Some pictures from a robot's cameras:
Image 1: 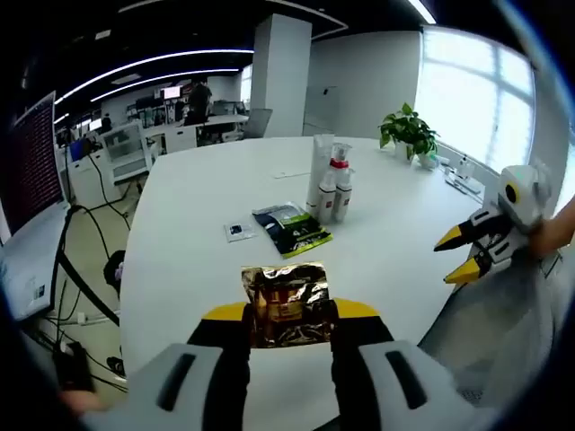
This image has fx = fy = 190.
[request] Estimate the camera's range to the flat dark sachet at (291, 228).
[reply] Approximately 0.38 metres.
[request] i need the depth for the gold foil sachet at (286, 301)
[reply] Approximately 0.12 metres.
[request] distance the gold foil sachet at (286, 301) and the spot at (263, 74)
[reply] Approximately 3.06 metres.
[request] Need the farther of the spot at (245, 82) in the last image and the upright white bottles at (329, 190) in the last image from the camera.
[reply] The spot at (245, 82) in the last image.
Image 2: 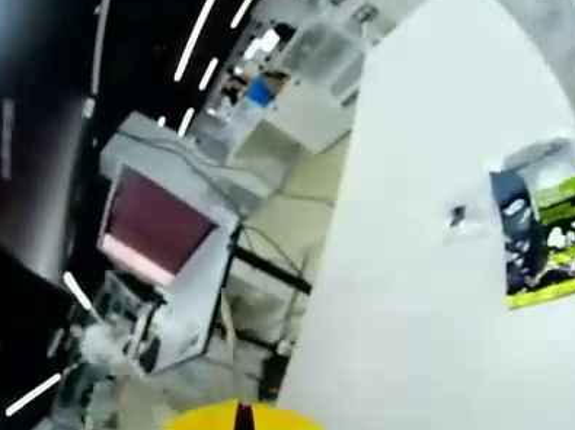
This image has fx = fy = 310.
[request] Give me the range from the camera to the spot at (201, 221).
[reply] Approximately 0.56 metres.
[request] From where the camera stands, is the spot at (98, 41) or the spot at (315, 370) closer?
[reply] The spot at (315, 370).
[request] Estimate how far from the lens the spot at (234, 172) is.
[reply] Approximately 3.47 metres.
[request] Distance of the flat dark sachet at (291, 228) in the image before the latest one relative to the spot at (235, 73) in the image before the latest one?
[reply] Approximately 6.25 metres.
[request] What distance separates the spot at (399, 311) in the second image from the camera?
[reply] Approximately 0.30 metres.
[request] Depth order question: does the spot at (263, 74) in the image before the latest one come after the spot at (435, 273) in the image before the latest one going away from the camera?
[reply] Yes.
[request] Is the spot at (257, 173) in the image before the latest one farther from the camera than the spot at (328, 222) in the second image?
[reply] No.
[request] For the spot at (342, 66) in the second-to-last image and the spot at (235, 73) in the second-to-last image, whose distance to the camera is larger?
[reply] The spot at (235, 73) in the second-to-last image.
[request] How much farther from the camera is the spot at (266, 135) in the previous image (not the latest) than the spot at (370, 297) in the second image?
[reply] 2.40 metres.
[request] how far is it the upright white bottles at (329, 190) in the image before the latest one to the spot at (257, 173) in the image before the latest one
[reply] Approximately 0.34 metres.
